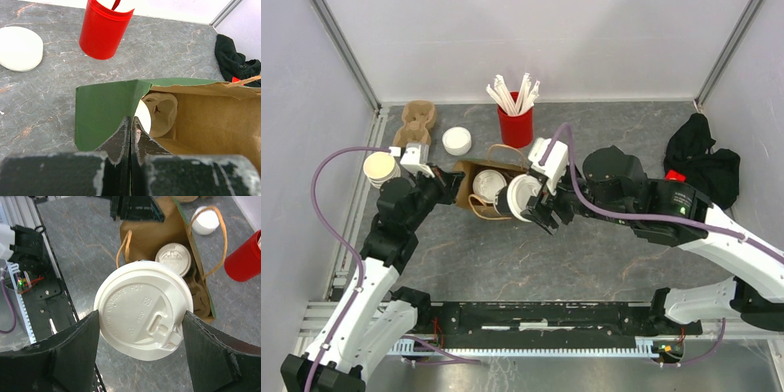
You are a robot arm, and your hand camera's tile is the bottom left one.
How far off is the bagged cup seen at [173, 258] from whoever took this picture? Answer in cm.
about 39.6 centimetres

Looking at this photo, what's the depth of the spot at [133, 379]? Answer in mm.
about 474 millimetres

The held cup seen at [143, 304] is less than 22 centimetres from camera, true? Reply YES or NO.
YES

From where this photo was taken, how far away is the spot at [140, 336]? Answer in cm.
about 15.4 centimetres

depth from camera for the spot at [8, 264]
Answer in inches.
about 21.4 inches

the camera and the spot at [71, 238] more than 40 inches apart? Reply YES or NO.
NO

